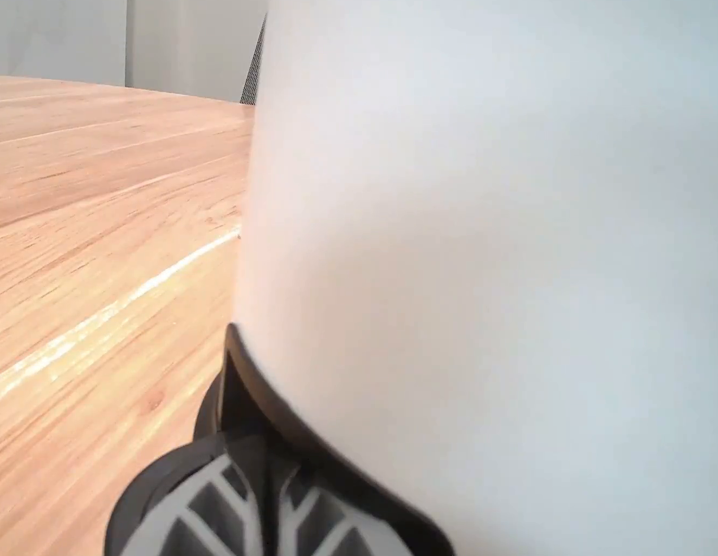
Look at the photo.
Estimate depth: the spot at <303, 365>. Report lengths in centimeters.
9.1
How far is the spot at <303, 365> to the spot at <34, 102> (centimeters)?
70.0
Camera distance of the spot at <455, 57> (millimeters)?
67
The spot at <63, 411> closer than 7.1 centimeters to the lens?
No
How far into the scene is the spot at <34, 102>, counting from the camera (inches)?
24.1
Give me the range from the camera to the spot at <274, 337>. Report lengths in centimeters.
9.6
